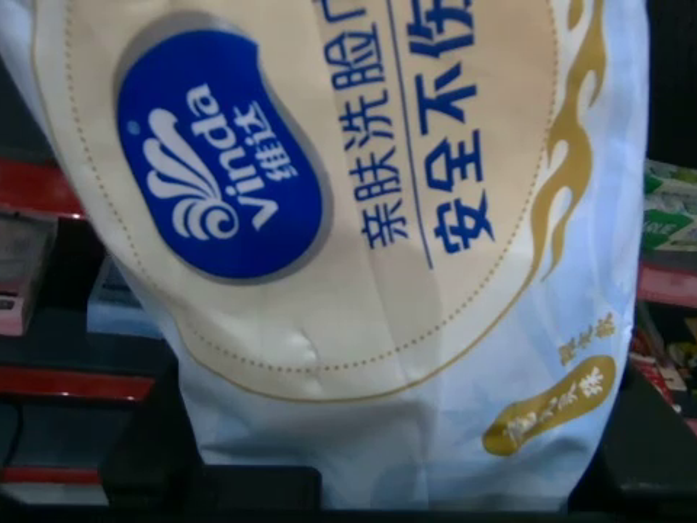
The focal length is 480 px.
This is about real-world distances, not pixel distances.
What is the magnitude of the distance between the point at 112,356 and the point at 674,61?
892mm

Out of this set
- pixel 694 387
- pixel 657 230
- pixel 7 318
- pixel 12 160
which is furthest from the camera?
pixel 694 387

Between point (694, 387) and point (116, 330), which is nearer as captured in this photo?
point (116, 330)

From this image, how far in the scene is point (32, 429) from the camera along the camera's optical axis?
93.4 cm

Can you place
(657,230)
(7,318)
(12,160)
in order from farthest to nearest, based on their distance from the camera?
(7,318) > (657,230) > (12,160)

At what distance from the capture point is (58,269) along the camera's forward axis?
73.5 cm

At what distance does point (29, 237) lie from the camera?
0.72m

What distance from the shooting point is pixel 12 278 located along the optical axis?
2.233 feet

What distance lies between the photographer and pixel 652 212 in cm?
44.6

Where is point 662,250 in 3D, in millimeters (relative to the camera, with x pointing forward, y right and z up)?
(495, 332, 11)

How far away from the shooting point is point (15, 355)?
2.170 ft

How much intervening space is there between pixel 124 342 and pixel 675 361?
1062 mm

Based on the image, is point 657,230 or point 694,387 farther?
point 694,387

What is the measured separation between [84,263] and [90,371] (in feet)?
0.58

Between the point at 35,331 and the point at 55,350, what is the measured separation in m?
0.04

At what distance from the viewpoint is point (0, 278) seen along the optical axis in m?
0.68

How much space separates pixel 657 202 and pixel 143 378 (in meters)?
0.68

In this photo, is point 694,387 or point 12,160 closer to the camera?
point 12,160

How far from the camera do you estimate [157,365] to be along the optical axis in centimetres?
70.4

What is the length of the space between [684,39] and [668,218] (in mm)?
323

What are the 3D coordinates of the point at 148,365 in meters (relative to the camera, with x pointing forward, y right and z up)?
(0.702, -0.298, -0.156)

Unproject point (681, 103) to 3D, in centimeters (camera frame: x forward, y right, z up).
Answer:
(67.9, 48.3, 22.9)

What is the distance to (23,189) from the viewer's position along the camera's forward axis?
0.35 m
